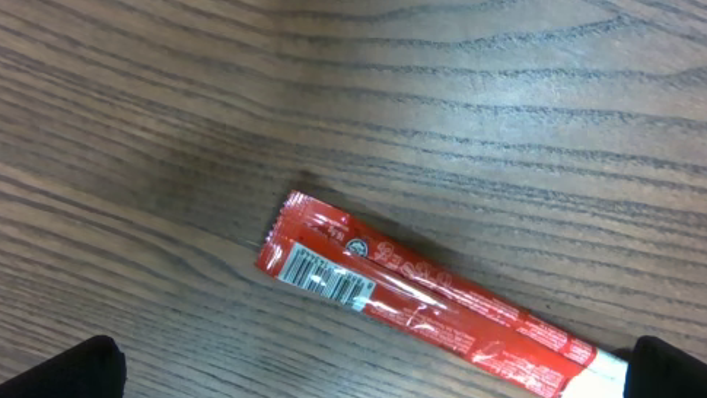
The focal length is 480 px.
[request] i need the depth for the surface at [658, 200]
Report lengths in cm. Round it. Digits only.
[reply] 17
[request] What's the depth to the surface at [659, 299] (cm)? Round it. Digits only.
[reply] 18
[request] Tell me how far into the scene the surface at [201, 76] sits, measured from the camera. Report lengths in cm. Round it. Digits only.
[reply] 17
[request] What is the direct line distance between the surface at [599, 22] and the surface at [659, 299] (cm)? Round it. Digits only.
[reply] 11
